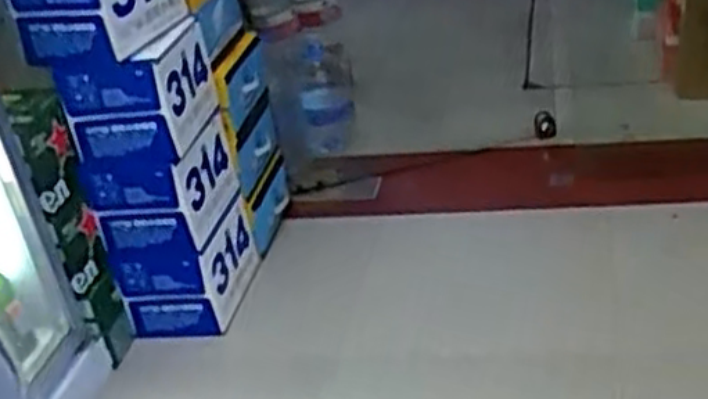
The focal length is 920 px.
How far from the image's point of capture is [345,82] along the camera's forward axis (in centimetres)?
272.0

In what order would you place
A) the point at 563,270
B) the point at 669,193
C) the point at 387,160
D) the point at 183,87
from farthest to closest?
1. the point at 387,160
2. the point at 669,193
3. the point at 563,270
4. the point at 183,87

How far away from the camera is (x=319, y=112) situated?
8.607 feet

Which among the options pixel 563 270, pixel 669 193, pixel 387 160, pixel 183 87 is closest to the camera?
pixel 183 87

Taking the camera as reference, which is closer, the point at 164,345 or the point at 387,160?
the point at 164,345

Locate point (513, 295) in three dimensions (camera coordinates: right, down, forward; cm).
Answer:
(35.7, 21.6, 204.8)

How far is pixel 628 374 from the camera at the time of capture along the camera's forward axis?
184.9 centimetres

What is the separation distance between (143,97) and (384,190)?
866 millimetres

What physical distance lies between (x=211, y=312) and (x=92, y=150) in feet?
1.45

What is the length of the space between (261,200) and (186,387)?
49.4 cm

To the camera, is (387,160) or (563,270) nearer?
(563,270)

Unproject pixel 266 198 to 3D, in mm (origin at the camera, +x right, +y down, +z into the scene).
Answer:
(-216, -3, 2315)

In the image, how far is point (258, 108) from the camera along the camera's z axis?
2188mm

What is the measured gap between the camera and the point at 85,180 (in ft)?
6.37

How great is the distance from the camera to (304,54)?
8.448 ft

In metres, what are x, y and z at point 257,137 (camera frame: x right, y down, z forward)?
(-0.228, -0.146, 2.190)

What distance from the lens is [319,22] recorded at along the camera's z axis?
2743 mm

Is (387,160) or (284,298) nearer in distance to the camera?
(284,298)

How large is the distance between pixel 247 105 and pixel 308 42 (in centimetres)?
53.0

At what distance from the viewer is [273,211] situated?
2342mm

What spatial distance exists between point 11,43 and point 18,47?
0.07m

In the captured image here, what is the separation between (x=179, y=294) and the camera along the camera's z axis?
6.687ft

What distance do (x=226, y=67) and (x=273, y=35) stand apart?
0.50 metres
